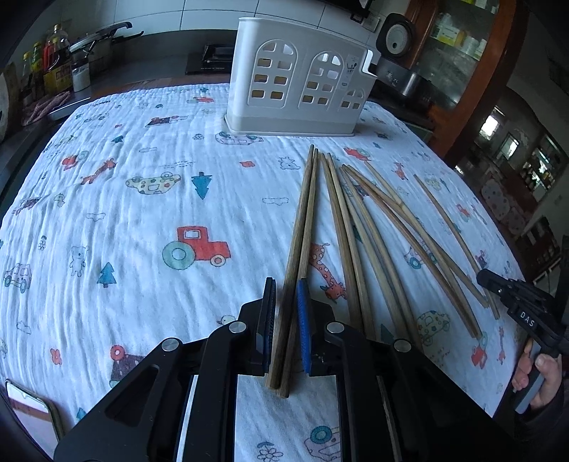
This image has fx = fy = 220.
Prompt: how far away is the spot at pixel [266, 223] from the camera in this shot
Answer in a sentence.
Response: I'd estimate 166 mm.

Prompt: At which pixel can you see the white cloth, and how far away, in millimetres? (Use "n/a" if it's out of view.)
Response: [149, 213], 145 mm

